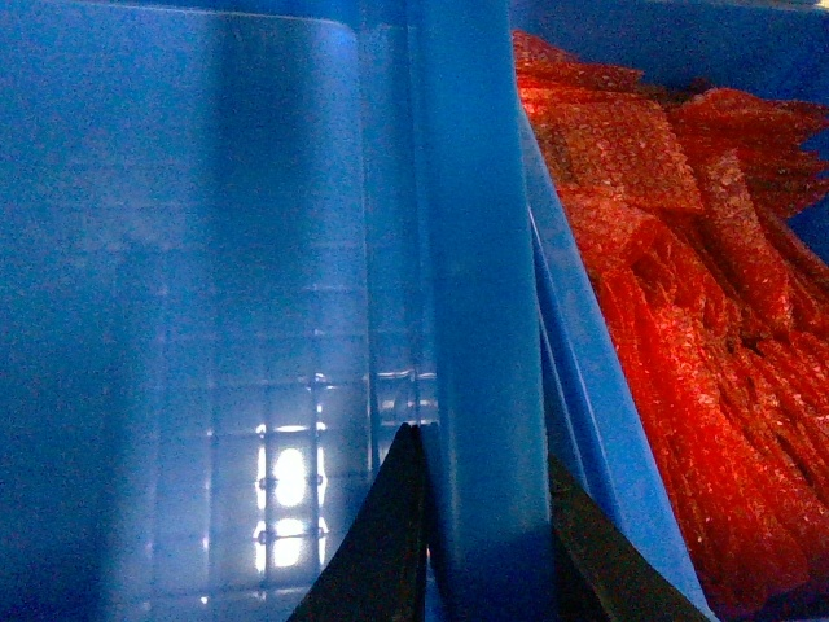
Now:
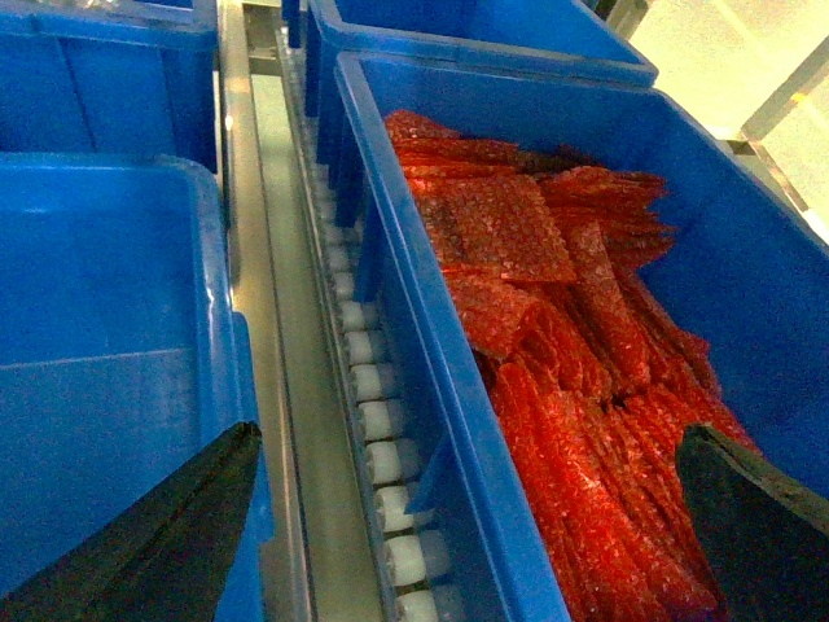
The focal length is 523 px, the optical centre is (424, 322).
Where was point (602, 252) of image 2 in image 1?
[739, 181]
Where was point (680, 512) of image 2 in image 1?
[826, 467]
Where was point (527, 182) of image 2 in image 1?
[651, 108]
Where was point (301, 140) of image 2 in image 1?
hidden
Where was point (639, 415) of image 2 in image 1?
[776, 361]
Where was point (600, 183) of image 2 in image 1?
[740, 108]
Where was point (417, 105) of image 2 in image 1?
[532, 31]
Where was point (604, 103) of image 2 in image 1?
[753, 25]
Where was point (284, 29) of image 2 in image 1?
out of view
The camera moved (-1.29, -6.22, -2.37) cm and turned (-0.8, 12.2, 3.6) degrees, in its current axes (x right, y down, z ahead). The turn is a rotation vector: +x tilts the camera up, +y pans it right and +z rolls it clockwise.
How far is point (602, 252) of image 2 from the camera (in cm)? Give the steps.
In image 1: (739, 181)
Lens distortion: small
Corrected for the turn = (739, 181) rotated by (0.8, -12.2, -3.6) degrees = (595, 172)
Parallax in y = 172 − 252 = -80 px
Pixels from centre = 172 − 322 = -150 px
Depth = (focal length × move down − pixels from centre × move ahead) / parallax = (523 × (-6.22) − (-150) × (-2.37)) / (-80) = (-3253.06 − 355.5) / (-80) = -3608.56 / (-80) = 45.1 cm
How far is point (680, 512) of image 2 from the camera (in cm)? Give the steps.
In image 1: (826, 467)
Lens distortion: small
Corrected for the turn = (826, 467) rotated by (0.8, -12.2, -3.6) degrees = (678, 423)
Parallax in y = 423 − 512 = -89 px
Pixels from centre = 423 − 322 = 101 px
Depth = (focal length × move down − pixels from centre × move ahead) / parallax = (523 × (-6.22) − 101 × (-2.37)) / (-89) = (-3253.06 − (-239.37)) / (-89) = -3013.69 / (-89) = 33.9 cm
